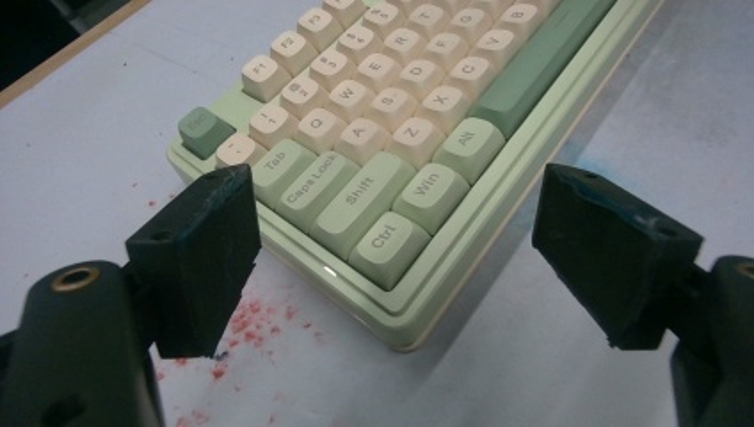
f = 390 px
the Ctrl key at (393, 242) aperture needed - 2.2 centimetres
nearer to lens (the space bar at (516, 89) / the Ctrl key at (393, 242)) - the Ctrl key
